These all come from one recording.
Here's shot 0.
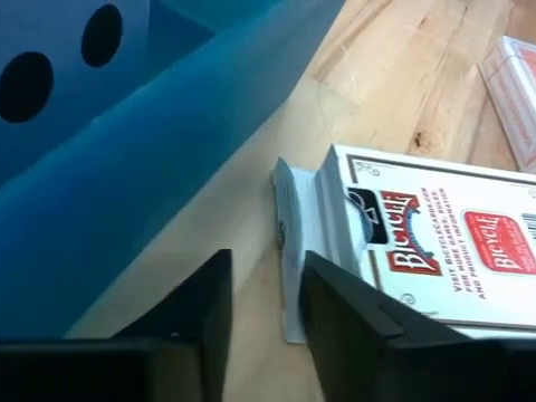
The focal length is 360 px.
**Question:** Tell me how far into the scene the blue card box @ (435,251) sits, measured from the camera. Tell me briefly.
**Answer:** Depth: 4.4in.

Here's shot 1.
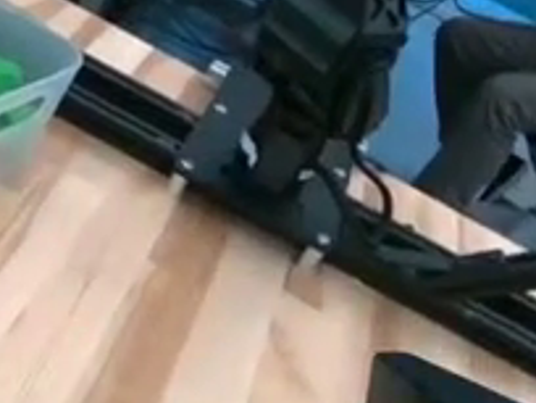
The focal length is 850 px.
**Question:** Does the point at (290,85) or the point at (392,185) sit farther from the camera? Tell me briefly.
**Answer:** It would be the point at (392,185).

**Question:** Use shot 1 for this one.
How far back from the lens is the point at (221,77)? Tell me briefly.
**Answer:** The camera is 29.9in from the point at (221,77).

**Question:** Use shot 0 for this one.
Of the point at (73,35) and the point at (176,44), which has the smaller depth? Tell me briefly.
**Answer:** The point at (73,35), it seems.

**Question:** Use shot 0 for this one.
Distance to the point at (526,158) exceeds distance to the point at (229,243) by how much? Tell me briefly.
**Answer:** 2.5in farther.

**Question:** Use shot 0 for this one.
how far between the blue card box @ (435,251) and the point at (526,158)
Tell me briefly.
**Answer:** approx 4.1in

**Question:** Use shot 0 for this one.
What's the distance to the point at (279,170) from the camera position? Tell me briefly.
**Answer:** Its depth is about 5.1in.

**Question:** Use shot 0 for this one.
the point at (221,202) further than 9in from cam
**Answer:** no

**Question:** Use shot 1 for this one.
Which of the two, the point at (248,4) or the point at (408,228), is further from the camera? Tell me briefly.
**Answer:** the point at (248,4)

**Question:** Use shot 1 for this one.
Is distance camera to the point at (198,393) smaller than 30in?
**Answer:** yes

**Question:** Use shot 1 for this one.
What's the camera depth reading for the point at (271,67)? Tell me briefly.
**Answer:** I'd estimate 23.2in.

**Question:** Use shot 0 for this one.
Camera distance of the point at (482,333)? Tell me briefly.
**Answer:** Around 4.0in.

